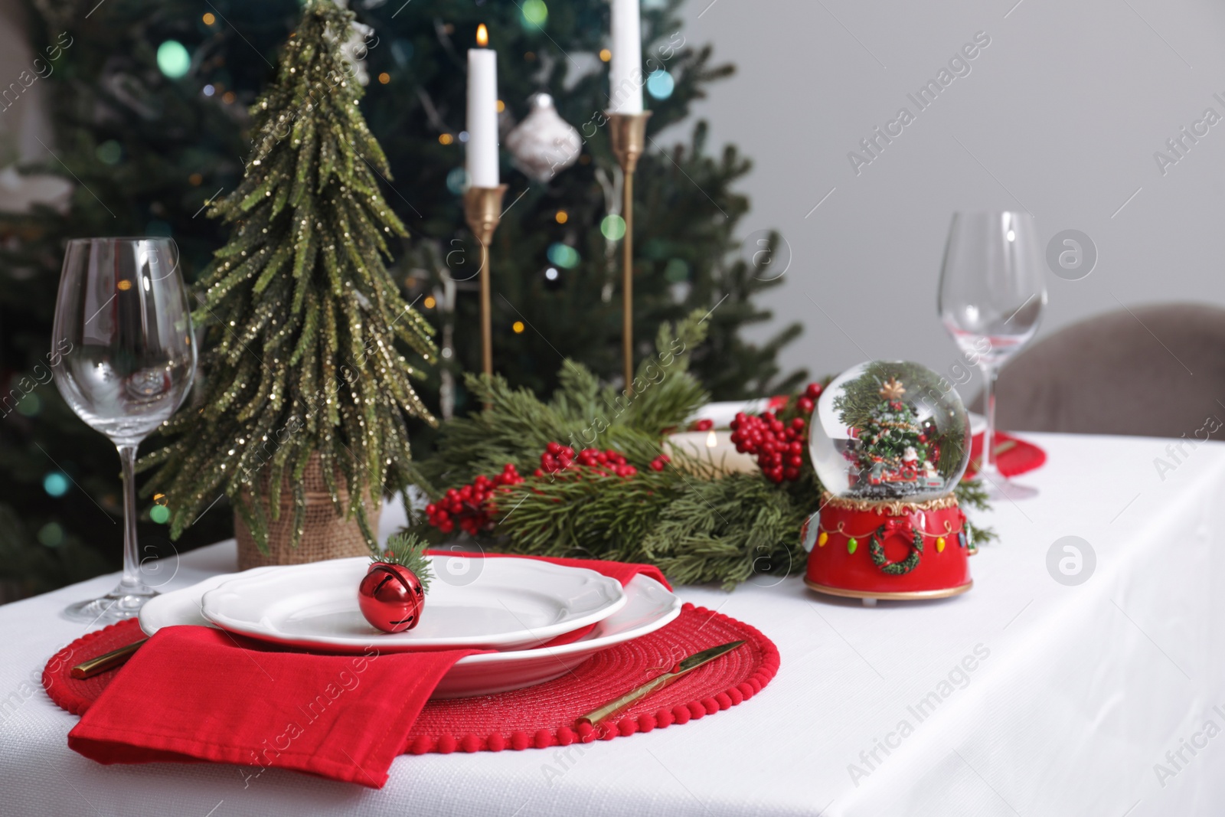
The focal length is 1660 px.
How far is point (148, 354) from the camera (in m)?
0.98
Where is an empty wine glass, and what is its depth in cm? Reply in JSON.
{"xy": [122, 367], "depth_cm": 97.5}
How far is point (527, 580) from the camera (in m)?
0.97
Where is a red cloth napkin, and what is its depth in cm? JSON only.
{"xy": [275, 704], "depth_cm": 78.8}
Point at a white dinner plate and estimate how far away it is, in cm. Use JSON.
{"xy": [475, 667], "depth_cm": 81.2}
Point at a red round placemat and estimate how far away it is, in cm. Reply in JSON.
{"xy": [539, 702], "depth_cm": 83.8}
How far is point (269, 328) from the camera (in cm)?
108.4
